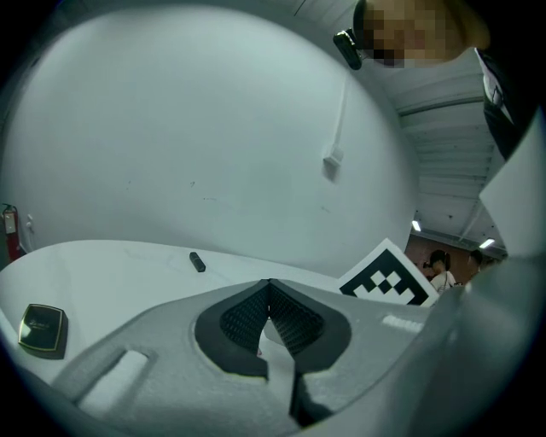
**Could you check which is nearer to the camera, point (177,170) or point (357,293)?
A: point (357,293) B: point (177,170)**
A

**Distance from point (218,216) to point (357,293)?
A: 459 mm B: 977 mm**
A

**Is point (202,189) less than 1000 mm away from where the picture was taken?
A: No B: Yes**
B

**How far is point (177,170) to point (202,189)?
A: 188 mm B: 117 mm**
B

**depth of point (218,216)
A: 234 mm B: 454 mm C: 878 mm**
B

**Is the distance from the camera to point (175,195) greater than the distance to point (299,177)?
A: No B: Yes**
A

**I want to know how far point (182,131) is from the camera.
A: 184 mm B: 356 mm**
B

